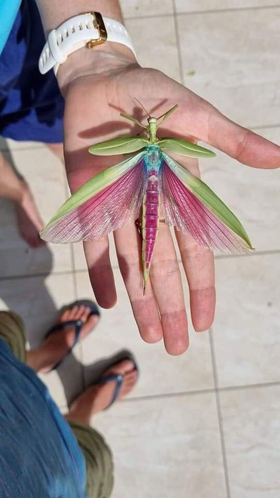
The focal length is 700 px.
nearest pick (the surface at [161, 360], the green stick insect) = The green stick insect
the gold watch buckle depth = 44.3 cm
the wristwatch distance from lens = 44.1 cm
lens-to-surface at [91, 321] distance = 63.4 cm
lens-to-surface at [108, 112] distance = 45.1 cm
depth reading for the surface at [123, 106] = 45.0 cm
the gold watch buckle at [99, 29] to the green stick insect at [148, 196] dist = 11.0 cm
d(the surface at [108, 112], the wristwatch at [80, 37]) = 4.9 cm
